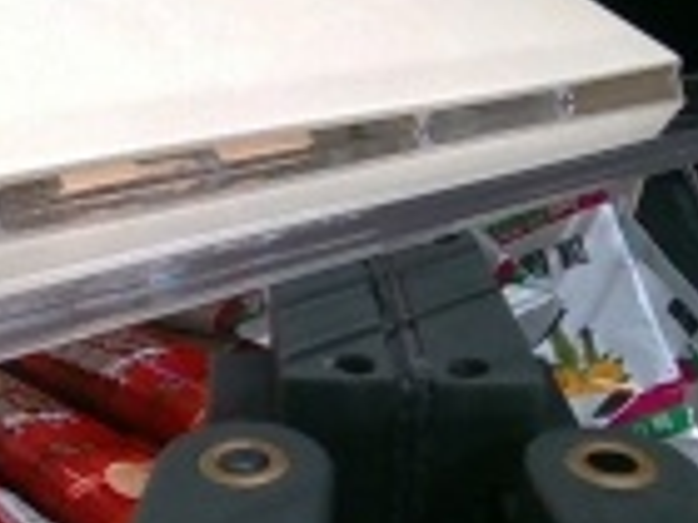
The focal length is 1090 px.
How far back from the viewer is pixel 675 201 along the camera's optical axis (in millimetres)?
255

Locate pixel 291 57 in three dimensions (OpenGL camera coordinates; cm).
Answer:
(-1.1, 3.8, -20.4)

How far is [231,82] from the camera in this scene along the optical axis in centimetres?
19.0

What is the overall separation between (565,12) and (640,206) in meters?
0.050

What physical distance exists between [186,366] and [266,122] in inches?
1.70

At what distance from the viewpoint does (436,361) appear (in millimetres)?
94

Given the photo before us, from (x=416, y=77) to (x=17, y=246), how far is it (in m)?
0.093

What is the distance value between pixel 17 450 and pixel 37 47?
6.8 cm

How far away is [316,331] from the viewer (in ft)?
0.321

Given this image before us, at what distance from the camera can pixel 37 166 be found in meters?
0.154

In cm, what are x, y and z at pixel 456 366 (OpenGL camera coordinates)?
(0.9, -0.9, -9.4)

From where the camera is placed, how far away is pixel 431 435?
0.090 m

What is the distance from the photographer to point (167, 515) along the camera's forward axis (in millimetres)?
72

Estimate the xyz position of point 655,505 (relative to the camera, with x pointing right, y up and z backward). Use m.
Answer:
(0.021, -0.017, -0.074)

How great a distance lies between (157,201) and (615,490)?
109 mm

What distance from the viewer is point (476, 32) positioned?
0.786 ft

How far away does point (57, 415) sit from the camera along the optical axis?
0.167m
